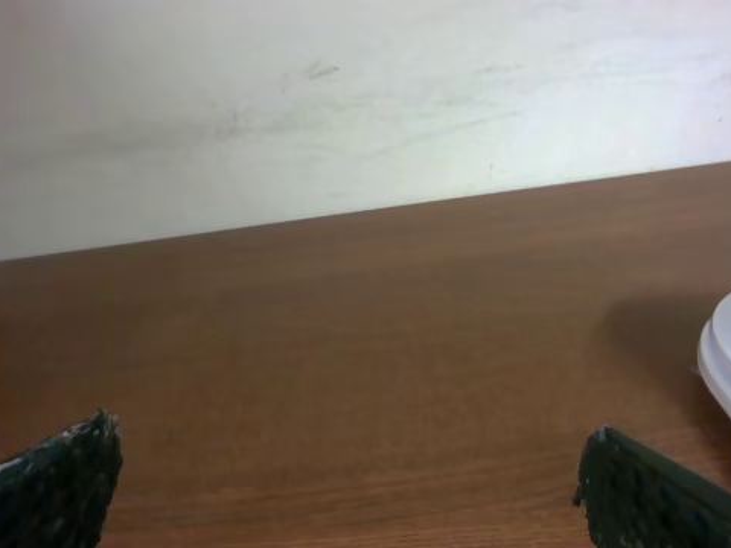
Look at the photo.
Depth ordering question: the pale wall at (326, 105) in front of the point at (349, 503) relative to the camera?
No.
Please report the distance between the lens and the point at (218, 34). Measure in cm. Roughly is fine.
The depth is 53 centimeters.
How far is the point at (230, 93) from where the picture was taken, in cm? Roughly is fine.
Close to 56 centimeters.
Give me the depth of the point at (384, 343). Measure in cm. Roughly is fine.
About 39 centimeters from the camera.
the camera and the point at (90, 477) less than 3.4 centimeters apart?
No.
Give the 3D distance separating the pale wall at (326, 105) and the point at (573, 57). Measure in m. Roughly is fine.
It's about 0.28 meters.
